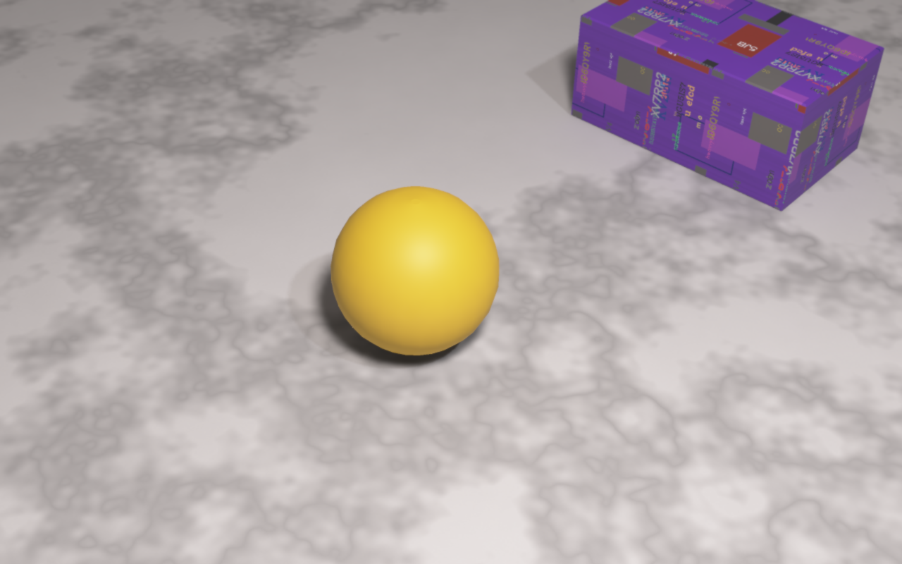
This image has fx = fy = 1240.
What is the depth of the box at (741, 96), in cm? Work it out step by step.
Real size ~ 14.9 cm
Edges: (578, 36), (859, 139)
Size in the image = sqrt((859 - 578)**2 + (139 - 36)**2) = 299 px
Distance from the camera = focal length * real size / size in the image = 1240 * 14.9 / 299 = 61.8 cm
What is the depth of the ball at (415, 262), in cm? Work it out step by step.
Real size ~ 6.5 cm
Edges: (415, 186), (415, 354)
Size in the image = 354 - 186 = 168 px
Distance from the camera = focal length * real size / size in the image = 1240 * 6.5 / 168 = 48.0 cm
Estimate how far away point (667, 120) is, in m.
0.606
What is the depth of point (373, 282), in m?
0.462
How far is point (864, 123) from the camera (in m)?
0.650
